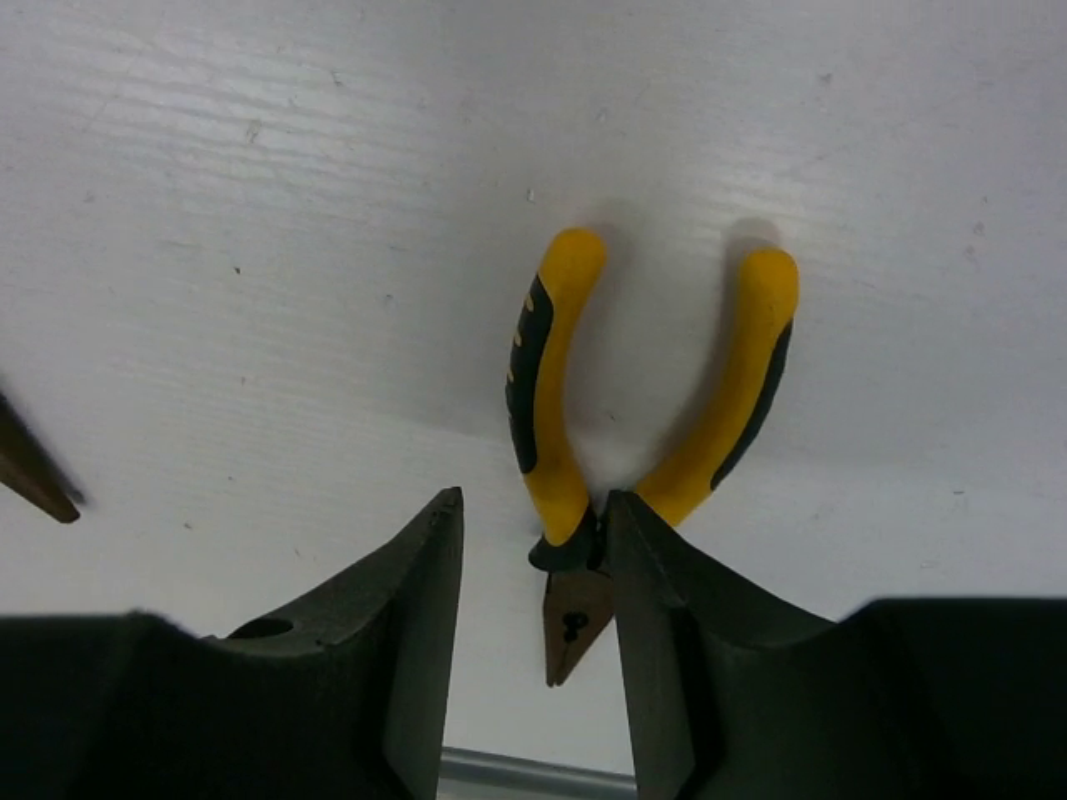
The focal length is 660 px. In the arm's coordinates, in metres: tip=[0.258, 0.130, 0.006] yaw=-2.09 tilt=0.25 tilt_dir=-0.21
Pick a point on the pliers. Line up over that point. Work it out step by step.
Pliers: at (569, 550)
Where the gripper would land: (535, 483)
Gap right in the image ≈ 0.009 m
Gap up in the image ≈ -0.024 m
Image right, in the arm's axes = (cos(yaw), sin(yaw)) = (cos(-2.09), sin(-2.09)) = (-0.496, -0.868)
Image up, in the arm's axes = (-sin(yaw), cos(yaw)) = (0.868, -0.496)
Move = gap right × image right + gap up × image up = 0.009 × (-0.496, -0.868) + (-0.024) × (0.868, -0.496) = (-0.025, 0.004) m
Target = tip + move = (0.258, 0.130) + (-0.025, 0.004) = (0.233, 0.134) m
Distance to move = √((-0.025)² + 0.004²) = 0.025 m
Lined up before the move (within 0.02 m)? 0.025 ≥ 0.02, so no
